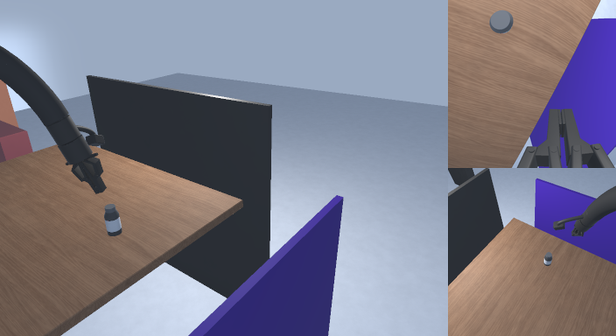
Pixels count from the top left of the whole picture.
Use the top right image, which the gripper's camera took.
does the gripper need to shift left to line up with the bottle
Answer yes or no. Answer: yes
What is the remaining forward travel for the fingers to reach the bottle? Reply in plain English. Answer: Still 3.8 inches.
